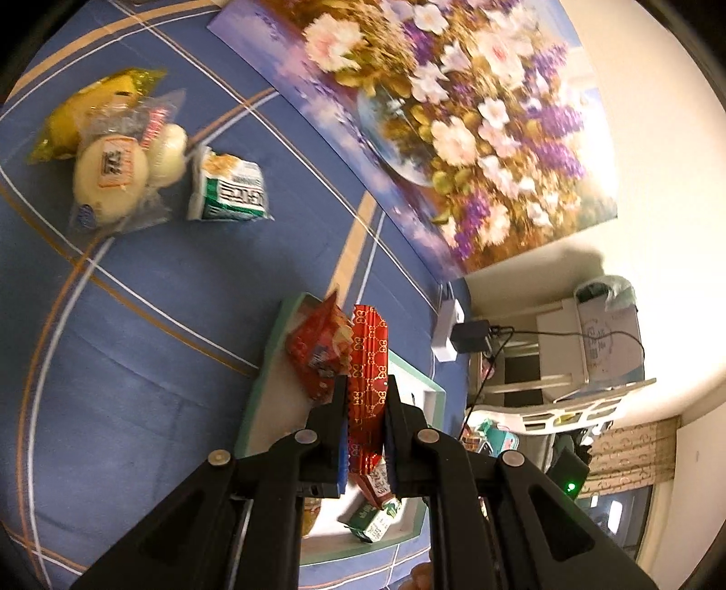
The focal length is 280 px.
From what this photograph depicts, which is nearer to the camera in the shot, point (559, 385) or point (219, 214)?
point (219, 214)

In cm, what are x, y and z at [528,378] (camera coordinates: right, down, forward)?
(58.3, 23.5, 83.2)

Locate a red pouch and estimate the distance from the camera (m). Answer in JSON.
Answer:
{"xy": [318, 358], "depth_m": 0.192}

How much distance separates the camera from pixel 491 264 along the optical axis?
1.535 ft

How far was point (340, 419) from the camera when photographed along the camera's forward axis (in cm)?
8.4

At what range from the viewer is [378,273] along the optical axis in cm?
36.7

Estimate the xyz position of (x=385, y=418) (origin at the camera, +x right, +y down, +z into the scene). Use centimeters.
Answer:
(0.8, 3.8, 9.4)

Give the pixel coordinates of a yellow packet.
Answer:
[72, 128]

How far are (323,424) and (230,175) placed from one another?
194 mm

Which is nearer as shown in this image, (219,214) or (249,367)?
(219,214)

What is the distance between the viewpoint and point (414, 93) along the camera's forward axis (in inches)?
10.17

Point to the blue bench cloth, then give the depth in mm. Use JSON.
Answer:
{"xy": [135, 339], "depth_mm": 137}

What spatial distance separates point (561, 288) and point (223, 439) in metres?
0.74

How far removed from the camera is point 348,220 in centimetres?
33.4

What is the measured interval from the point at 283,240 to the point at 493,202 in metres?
0.32

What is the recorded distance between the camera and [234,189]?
0.604 ft

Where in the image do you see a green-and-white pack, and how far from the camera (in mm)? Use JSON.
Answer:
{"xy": [230, 193], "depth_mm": 181}

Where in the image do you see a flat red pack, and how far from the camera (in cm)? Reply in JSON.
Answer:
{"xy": [367, 363], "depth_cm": 9.6}

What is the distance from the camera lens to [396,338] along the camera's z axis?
37.7cm

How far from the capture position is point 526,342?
0.84 metres

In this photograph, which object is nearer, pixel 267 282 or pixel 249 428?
pixel 249 428

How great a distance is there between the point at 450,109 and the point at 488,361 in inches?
28.81
